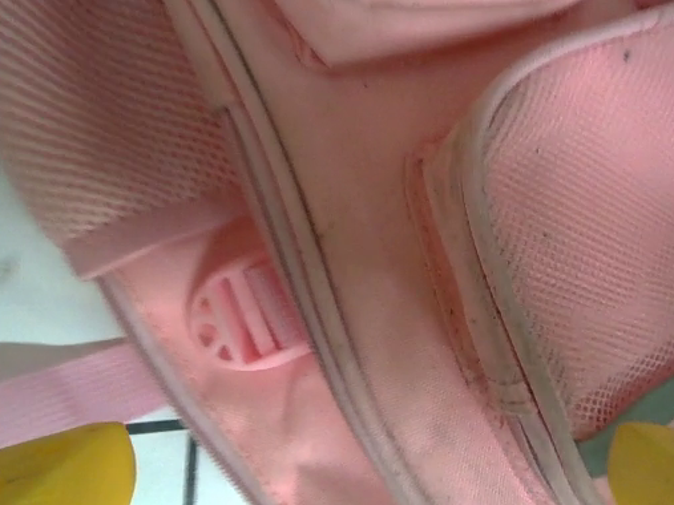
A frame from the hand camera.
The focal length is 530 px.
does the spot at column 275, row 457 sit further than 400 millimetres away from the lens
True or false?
false
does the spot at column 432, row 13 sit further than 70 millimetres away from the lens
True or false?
true
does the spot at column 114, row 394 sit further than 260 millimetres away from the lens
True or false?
false
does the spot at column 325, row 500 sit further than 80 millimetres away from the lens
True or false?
true
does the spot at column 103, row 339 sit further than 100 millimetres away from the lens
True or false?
true
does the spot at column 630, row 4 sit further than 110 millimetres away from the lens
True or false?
true
